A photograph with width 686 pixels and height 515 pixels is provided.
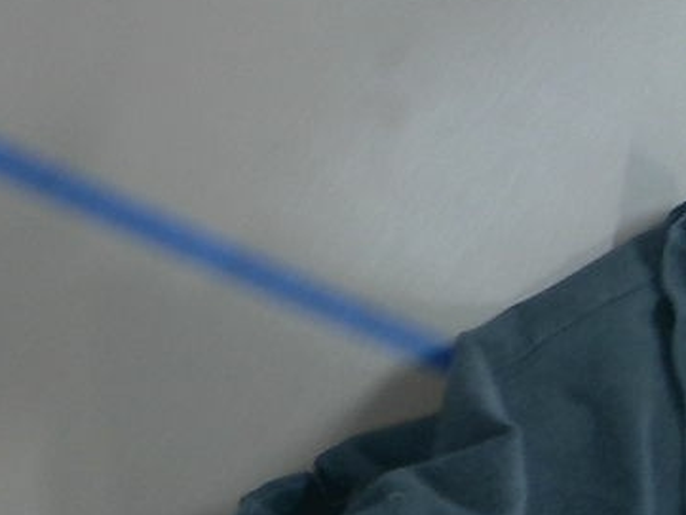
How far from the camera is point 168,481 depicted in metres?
0.23

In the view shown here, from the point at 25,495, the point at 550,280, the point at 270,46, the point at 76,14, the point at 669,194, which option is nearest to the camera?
the point at 25,495

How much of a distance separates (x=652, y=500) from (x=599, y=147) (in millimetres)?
118

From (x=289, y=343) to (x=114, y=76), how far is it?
0.09 meters

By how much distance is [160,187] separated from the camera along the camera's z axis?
24.8 centimetres

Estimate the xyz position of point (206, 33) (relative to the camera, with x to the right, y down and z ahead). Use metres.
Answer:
(-0.041, -0.068, 0.264)

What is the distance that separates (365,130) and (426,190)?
0.091 feet

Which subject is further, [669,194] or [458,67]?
[669,194]

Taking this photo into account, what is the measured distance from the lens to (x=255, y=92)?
267 millimetres

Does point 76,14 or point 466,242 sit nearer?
point 76,14

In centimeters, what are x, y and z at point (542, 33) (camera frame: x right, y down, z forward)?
(7.0, -8.0, 31.9)

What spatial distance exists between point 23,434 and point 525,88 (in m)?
0.20

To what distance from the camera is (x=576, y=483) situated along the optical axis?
28.3cm

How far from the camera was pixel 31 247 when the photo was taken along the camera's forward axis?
230 mm

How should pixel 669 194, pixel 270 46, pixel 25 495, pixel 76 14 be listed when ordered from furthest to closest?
1. pixel 669 194
2. pixel 270 46
3. pixel 76 14
4. pixel 25 495

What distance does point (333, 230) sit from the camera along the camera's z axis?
0.27 meters

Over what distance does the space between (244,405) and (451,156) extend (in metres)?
0.11

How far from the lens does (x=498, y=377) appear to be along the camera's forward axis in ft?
0.92

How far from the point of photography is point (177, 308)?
244mm

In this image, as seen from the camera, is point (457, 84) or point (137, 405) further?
point (457, 84)

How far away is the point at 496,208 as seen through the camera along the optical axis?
296 millimetres

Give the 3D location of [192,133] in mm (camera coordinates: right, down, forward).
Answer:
(-44, -36, 256)

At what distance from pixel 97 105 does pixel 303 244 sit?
72mm
